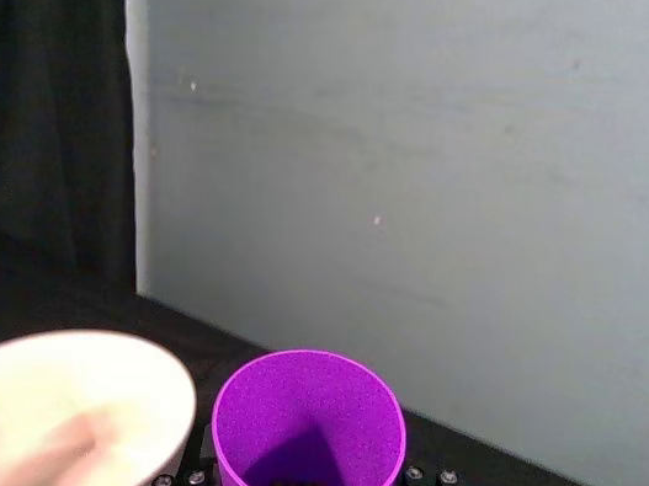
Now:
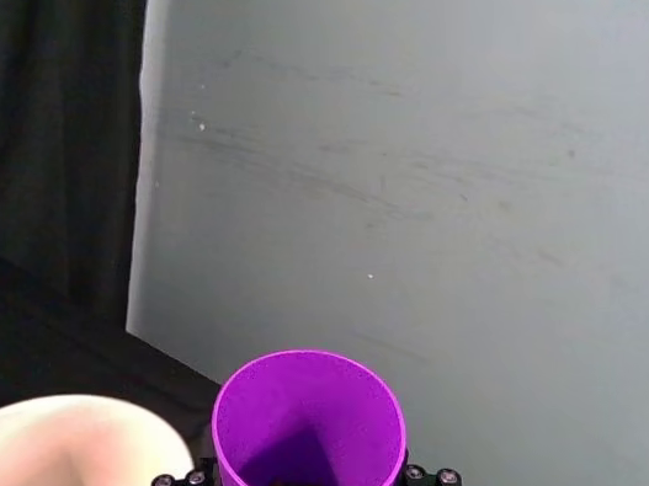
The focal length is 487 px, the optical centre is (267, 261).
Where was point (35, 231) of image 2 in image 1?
[36, 208]
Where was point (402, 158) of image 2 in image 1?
[399, 92]
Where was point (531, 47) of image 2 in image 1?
out of view
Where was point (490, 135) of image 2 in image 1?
[489, 57]
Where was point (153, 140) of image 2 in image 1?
[145, 106]
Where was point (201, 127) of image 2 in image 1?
[192, 86]
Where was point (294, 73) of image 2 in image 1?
[281, 16]
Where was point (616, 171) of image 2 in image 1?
[626, 79]
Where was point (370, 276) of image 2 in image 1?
[375, 220]
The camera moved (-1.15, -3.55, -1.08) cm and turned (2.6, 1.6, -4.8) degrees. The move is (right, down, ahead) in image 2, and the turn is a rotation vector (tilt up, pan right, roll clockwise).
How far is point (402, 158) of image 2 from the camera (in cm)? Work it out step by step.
Same point in image 1: (399, 92)
Lens distortion: small
Without the rotation = (399, 92) rotated by (-2.6, -1.6, 4.8) degrees = (395, 128)
Parallax in y = 128 - 158 = -30 px
Pixels from centre = 128 - 261 = -133 px
Depth = (focal length * move down - pixels from centre * move ahead) / parallax = (487 * (-3.55) - (-133) * (-1.08)) / (-30) = (-1728.85 - 143.64) / (-30) = -1872.49 / (-30) = 62.4 cm
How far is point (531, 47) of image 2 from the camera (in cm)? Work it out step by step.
Same point in image 1: out of view, so can't triangulate
Depth: about 52.3 cm
